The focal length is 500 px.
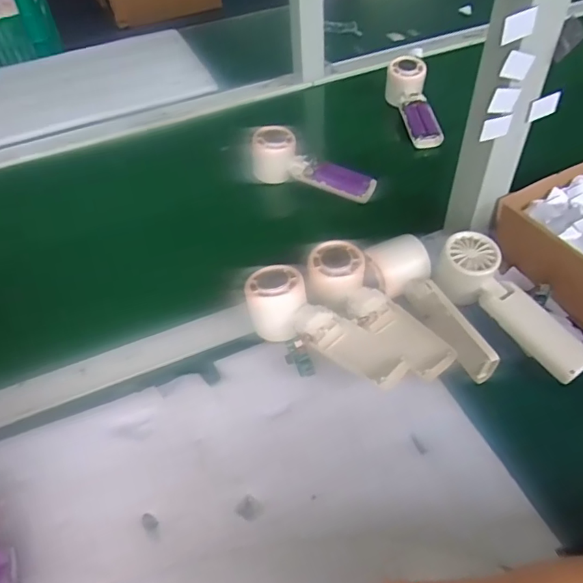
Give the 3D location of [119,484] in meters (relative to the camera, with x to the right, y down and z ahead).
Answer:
(-0.137, 0.154, 0.402)

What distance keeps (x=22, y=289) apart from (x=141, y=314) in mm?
188

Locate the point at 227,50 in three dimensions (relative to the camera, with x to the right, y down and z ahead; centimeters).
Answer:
(-12.9, -48.4, 101.6)

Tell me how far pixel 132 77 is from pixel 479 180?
2.064 ft

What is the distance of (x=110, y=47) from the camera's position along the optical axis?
2.994ft

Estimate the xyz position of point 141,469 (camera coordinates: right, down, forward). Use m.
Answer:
(-0.122, 0.145, 0.410)

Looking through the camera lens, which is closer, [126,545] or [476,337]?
[126,545]

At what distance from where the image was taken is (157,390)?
459 mm

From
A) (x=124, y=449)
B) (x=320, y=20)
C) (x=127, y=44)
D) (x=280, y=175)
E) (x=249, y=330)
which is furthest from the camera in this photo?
(x=127, y=44)

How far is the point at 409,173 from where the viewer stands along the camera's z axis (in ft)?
2.39

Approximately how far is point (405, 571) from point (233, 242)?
597 millimetres

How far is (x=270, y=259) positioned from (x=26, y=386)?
0.45 m

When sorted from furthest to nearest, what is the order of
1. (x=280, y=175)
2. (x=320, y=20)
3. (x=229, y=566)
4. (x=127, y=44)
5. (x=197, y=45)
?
(x=197, y=45), (x=127, y=44), (x=320, y=20), (x=280, y=175), (x=229, y=566)

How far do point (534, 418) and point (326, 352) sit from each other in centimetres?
18.2

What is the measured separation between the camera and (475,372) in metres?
0.45

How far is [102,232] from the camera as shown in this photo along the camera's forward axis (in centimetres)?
82.8

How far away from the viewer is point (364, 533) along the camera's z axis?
0.37 m

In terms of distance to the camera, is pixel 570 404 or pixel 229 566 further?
pixel 570 404

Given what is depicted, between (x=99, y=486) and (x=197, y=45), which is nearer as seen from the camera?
(x=99, y=486)

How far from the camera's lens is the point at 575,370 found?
43.0 cm

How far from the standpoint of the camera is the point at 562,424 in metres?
0.42

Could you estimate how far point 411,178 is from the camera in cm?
72.8

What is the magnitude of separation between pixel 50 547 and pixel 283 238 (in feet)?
1.85
